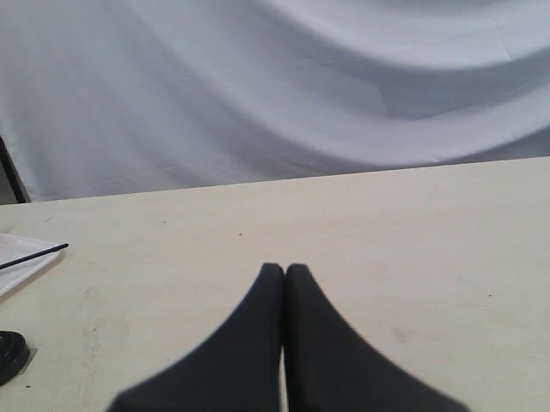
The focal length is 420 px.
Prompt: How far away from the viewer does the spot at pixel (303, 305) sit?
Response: It's roughly 9.3 cm from the lens.

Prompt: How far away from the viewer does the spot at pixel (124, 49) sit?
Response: It's roughly 115.0 cm from the lens.

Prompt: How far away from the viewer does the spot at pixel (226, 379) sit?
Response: It's roughly 6.4 cm from the lens.

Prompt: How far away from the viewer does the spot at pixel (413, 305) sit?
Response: It's roughly 39.5 cm from the lens.

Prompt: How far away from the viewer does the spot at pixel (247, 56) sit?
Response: It's roughly 110.1 cm from the lens.

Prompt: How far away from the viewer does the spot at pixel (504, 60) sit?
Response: It's roughly 111.6 cm from the lens.

